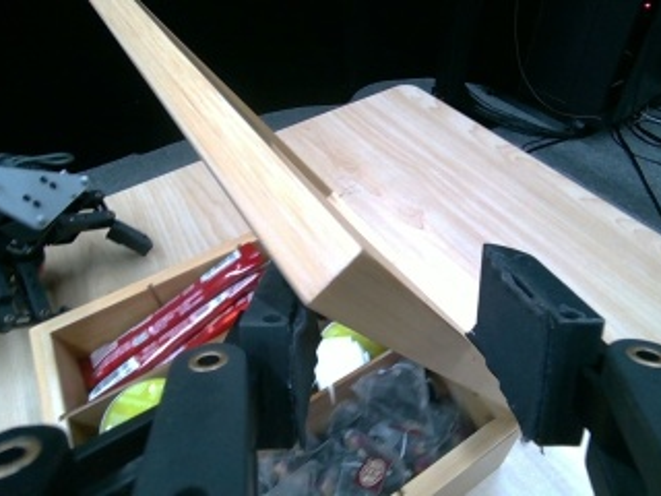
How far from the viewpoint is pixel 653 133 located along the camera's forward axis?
1546mm

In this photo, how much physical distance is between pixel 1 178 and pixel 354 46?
1.363 meters

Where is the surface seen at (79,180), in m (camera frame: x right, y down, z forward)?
(-0.200, -0.054, 0.371)

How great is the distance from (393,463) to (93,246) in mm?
371

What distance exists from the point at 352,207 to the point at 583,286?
235 millimetres

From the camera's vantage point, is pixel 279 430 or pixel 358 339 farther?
pixel 358 339

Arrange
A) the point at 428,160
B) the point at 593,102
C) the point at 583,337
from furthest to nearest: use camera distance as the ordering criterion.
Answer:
the point at 593,102 > the point at 428,160 > the point at 583,337

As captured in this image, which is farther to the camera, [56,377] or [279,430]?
[56,377]

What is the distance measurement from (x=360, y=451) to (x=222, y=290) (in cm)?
14.6

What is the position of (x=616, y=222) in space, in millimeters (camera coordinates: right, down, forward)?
(289, -26, 433)

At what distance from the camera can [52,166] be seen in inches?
15.26

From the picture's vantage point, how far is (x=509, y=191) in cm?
47.5

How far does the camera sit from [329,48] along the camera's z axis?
1.504 m

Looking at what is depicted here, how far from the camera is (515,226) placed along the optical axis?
440 mm

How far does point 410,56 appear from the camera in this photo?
5.171 feet

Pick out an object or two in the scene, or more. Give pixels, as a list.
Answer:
- lid (337,249)

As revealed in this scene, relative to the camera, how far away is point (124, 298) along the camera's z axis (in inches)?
12.79

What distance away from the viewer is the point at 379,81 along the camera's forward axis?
1617 millimetres
